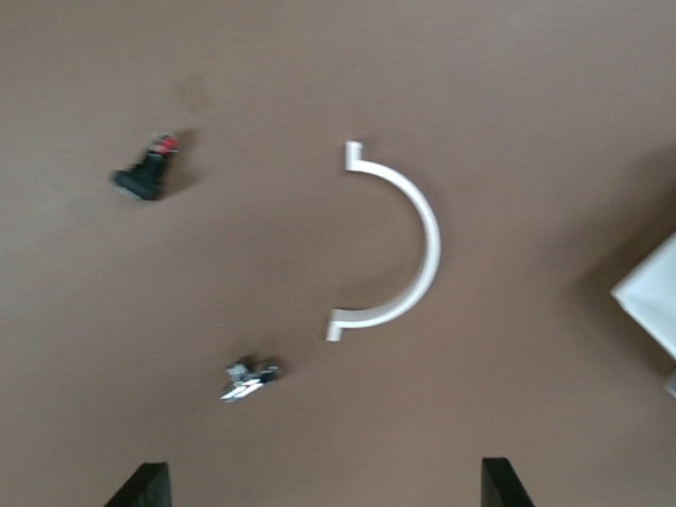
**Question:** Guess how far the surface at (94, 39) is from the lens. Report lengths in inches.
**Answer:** 18.8in, roughly.

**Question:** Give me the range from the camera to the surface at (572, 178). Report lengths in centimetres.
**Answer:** 48.6cm, roughly.

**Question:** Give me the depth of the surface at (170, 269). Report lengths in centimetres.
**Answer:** 52.9cm, roughly.

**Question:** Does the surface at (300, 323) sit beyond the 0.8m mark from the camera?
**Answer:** no

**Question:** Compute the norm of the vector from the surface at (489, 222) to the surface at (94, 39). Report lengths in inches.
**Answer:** approx 15.5in

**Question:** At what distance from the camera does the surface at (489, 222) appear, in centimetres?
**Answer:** Its depth is about 50.2cm.

